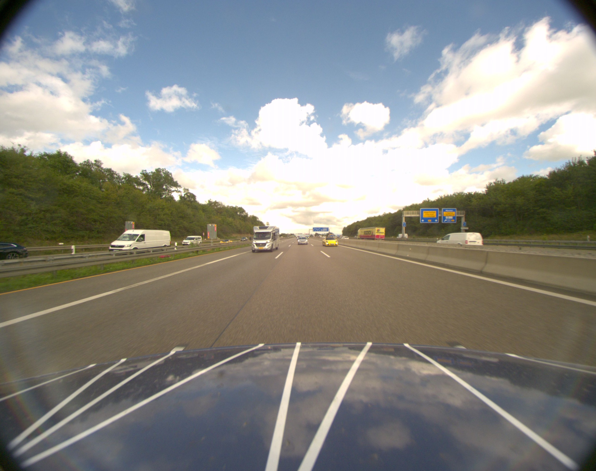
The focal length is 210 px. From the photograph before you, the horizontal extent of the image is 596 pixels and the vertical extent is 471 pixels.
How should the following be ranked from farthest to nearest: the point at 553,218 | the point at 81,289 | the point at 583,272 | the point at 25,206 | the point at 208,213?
the point at 208,213 → the point at 553,218 → the point at 25,206 → the point at 81,289 → the point at 583,272

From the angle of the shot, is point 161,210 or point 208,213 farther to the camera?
point 208,213

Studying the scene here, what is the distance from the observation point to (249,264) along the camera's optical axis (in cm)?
1259

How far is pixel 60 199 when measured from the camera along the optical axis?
24.3m

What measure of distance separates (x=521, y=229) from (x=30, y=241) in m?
80.6

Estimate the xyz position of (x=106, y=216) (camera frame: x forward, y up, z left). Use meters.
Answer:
(29.95, 2.99, 27.54)

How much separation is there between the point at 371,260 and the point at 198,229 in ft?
170

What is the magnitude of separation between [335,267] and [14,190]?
30232 millimetres

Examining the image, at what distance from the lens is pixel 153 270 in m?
11.5

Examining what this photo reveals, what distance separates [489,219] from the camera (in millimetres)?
53897

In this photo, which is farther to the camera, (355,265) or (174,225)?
(174,225)

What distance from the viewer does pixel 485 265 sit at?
24.9 feet

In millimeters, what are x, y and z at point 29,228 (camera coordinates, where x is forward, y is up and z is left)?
(20470, 888, 26370)

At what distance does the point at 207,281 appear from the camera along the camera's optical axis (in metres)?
8.02

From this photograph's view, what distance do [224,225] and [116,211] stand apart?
44515 millimetres

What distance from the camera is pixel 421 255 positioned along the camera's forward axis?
11678 millimetres

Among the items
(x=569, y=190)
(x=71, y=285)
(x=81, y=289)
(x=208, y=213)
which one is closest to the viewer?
(x=81, y=289)

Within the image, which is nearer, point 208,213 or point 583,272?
point 583,272

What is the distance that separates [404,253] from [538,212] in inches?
2172

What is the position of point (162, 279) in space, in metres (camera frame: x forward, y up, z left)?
(8.85, -1.75, 5.78)

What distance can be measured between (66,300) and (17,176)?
1069 inches

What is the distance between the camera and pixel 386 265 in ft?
36.3

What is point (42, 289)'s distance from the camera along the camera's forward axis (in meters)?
7.62
